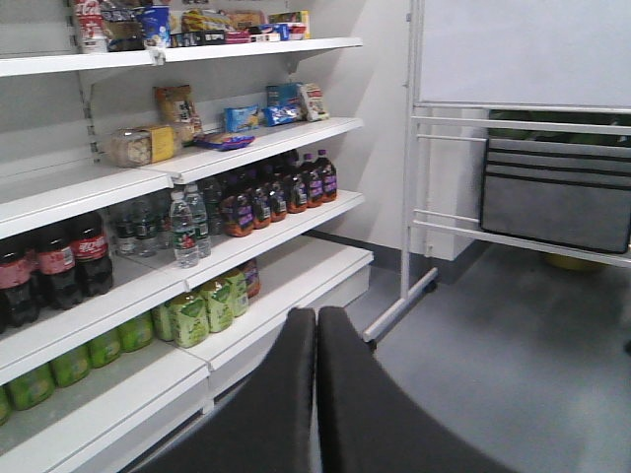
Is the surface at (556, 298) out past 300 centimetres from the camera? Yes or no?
no
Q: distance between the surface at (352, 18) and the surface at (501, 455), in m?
roughly 1.585 metres
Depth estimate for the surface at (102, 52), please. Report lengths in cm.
That's 109.0 centimetres.
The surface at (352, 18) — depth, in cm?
Its depth is about 192.6 centimetres.
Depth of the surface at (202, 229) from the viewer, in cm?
141.3 centimetres, roughly.
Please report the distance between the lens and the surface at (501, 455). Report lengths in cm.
Estimated at 123.1 centimetres.
